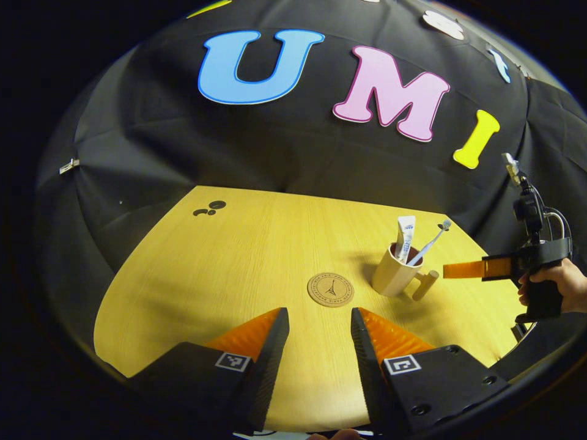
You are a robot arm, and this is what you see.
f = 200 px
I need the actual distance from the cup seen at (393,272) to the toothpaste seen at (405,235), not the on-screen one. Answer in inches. 3.3 inches.
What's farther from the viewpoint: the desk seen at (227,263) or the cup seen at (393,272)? The desk.
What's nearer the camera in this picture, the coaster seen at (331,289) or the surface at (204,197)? The coaster seen at (331,289).
